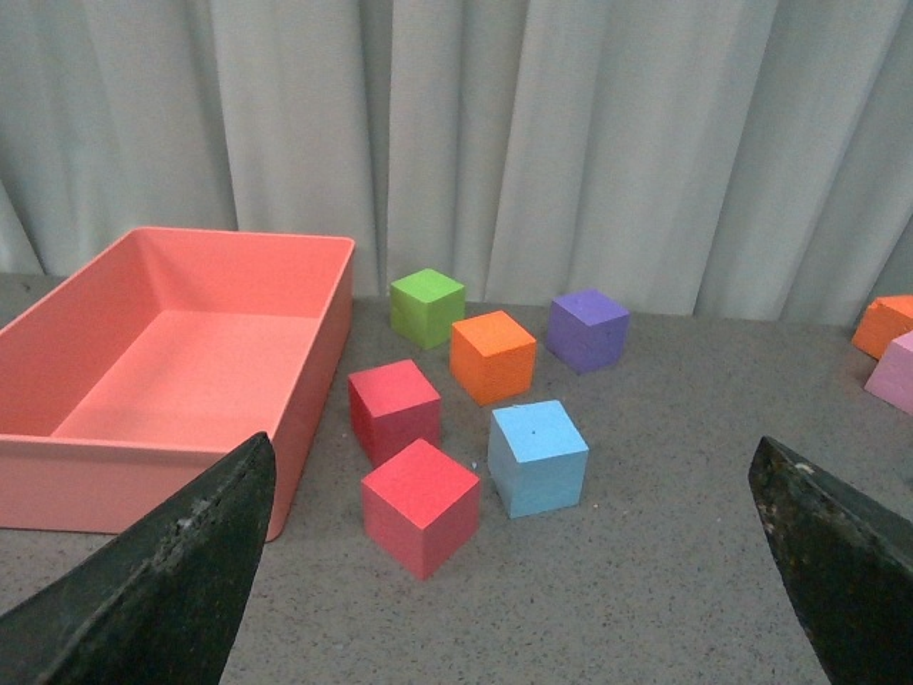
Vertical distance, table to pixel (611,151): 7.7 inches
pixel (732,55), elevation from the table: 11.8 inches
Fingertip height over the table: 10.9 inches
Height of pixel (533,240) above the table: 3.6 inches
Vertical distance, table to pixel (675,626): 0.0 inches
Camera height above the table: 13.7 inches
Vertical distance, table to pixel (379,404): 2.3 inches
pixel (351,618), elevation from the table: 0.0 inches
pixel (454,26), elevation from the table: 12.1 inches
